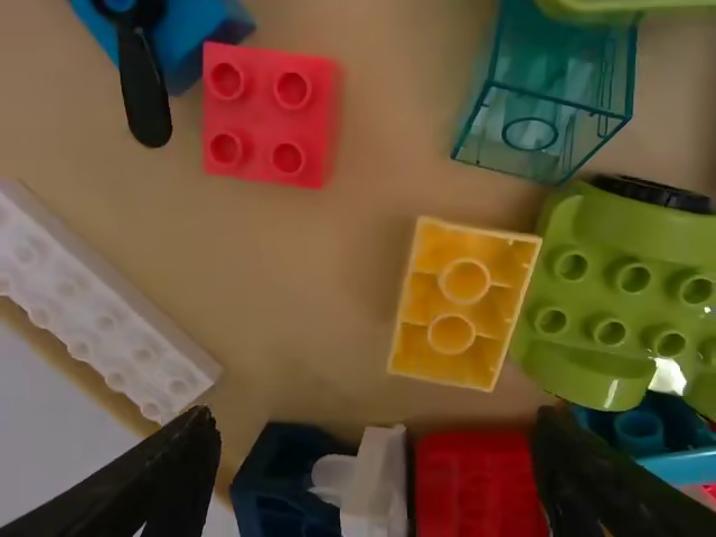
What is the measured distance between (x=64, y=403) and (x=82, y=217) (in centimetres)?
8.5

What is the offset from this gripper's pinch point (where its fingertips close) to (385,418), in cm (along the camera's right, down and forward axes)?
(0.6, 2.1, 7.1)

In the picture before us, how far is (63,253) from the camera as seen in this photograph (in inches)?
5.60

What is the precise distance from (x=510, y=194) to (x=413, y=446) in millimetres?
102

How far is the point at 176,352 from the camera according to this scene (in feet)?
0.50

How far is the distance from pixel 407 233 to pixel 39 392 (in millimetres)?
165

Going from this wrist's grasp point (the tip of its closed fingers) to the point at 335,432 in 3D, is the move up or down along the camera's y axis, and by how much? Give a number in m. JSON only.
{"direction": "down", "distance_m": 0.028}

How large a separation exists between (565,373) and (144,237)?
0.14 meters

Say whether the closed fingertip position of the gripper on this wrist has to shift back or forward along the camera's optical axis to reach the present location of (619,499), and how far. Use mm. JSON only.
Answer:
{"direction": "back", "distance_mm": 35}

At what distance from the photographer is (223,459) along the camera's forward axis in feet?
0.29

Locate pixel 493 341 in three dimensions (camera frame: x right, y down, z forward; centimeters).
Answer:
(3.6, 2.0, 12.4)

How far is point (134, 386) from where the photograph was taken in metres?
0.16

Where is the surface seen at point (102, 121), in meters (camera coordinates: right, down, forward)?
(-0.082, -0.047, 0.134)

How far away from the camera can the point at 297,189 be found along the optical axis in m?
0.14

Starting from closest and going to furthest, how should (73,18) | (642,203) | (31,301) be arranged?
1. (642,203)
2. (73,18)
3. (31,301)

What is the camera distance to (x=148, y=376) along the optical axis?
0.16 m

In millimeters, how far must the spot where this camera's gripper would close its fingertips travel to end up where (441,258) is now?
48

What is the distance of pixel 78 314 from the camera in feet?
0.49

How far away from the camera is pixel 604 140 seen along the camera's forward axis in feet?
0.35

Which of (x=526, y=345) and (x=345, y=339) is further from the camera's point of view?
(x=345, y=339)

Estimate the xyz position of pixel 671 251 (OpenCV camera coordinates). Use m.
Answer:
(0.071, -0.005, 0.101)

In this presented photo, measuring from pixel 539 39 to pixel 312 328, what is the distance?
0.11m

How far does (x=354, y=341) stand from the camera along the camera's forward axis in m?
0.15

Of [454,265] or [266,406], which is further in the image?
[266,406]

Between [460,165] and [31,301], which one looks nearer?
[460,165]

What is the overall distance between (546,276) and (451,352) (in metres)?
0.03

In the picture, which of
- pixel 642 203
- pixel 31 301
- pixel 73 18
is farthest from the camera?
pixel 31 301
